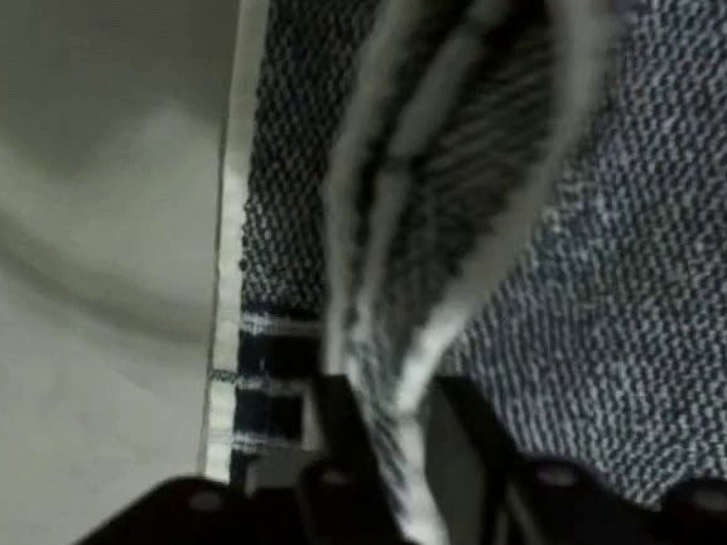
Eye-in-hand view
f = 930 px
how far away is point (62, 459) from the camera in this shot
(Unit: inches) About 11.1 in.
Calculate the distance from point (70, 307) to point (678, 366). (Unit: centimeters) About 17.4 cm.
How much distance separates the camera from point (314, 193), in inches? About 10.0 in.
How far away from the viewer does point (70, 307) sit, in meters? About 0.269 m.
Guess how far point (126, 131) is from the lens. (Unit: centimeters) About 25.8 cm.
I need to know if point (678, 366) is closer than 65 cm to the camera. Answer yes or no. Yes.
